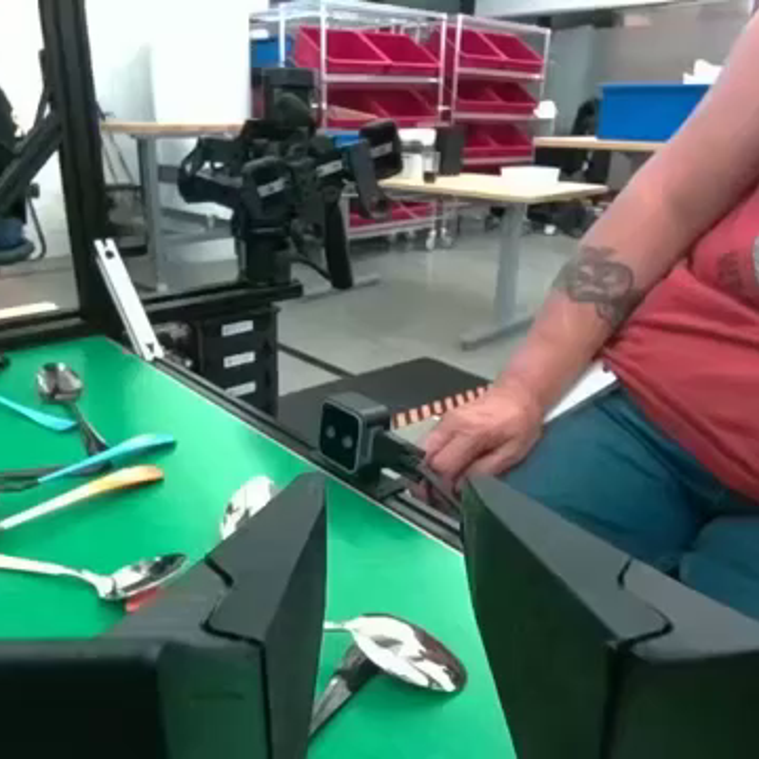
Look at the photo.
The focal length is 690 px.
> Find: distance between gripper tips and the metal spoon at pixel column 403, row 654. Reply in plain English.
The distance from the fingertips to the metal spoon at pixel column 403, row 654 is 220 millimetres.
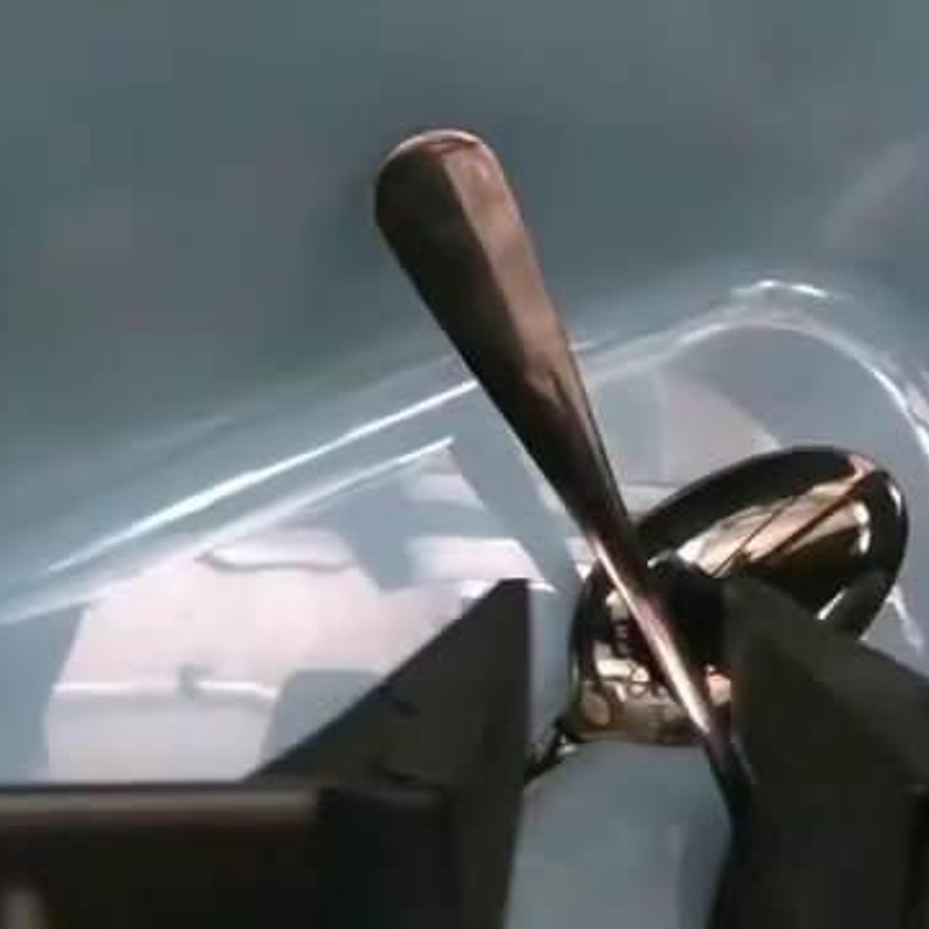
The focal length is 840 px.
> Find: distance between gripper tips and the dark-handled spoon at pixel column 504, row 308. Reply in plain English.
The distance from the fingertips to the dark-handled spoon at pixel column 504, row 308 is 43 millimetres.
